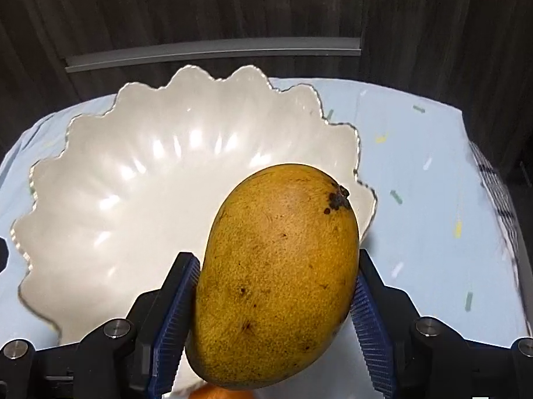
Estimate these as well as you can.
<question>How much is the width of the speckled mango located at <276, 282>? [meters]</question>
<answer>0.045 meters</answer>
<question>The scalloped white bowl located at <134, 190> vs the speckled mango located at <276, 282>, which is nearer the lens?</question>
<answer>the speckled mango</answer>
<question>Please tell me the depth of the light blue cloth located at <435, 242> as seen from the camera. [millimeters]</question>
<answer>267 millimeters</answer>
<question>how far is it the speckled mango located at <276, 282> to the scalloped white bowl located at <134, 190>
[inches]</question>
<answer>10.6 inches</answer>
